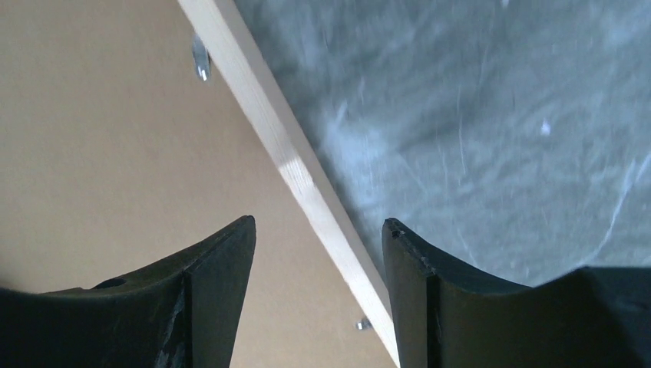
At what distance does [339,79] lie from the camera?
167 mm

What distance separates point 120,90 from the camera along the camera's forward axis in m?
0.185

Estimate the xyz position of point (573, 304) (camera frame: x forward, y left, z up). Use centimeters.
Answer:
(3.7, -2.7, -1.4)

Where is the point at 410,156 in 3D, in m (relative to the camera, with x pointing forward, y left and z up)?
(0.181, -0.043, 0.014)

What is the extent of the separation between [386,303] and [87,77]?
224mm

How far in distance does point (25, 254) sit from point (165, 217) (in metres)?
0.139

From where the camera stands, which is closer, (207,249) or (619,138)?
(207,249)

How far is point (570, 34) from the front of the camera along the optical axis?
0.144 meters

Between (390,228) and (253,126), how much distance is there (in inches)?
3.73

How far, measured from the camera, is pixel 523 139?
0.168m

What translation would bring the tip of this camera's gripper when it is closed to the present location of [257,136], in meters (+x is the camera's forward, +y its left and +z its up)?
(0.031, 0.034, 0.043)

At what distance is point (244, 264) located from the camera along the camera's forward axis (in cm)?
13.0

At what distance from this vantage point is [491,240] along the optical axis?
19.9 cm

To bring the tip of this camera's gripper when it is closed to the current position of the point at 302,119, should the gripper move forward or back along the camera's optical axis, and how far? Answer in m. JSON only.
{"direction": "forward", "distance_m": 0.030}

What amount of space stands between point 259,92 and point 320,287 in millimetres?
134

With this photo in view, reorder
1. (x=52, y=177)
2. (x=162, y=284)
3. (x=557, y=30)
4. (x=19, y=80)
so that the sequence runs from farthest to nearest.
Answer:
(x=52, y=177) → (x=19, y=80) → (x=557, y=30) → (x=162, y=284)

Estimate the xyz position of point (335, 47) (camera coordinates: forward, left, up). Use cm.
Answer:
(16.0, -0.2, 6.5)

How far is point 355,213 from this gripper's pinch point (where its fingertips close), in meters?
0.057

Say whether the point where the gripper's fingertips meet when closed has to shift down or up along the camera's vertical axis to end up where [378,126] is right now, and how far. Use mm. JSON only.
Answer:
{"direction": "up", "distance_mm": 48}

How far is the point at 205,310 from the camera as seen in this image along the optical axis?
0.090 metres

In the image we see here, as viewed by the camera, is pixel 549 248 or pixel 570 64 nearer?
pixel 570 64

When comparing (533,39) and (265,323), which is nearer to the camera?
(533,39)

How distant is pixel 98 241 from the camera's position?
0.762ft

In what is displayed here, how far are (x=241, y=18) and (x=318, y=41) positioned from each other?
0.039m

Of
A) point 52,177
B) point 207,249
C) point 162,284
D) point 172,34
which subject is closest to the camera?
point 162,284

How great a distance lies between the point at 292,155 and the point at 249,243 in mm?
54

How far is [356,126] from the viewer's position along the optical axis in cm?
17.7
